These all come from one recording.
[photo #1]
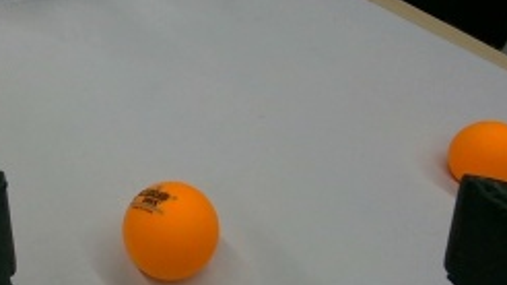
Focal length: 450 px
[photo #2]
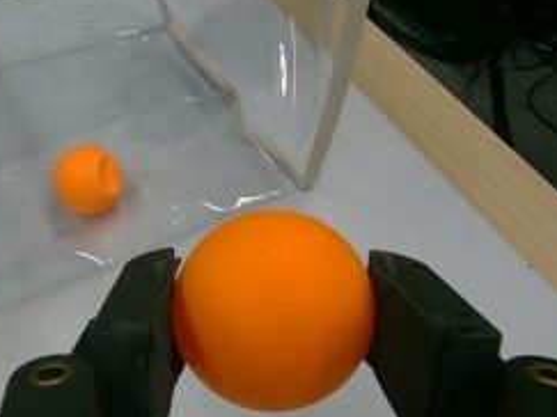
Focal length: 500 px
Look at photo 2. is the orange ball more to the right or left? left
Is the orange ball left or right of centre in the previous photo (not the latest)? left
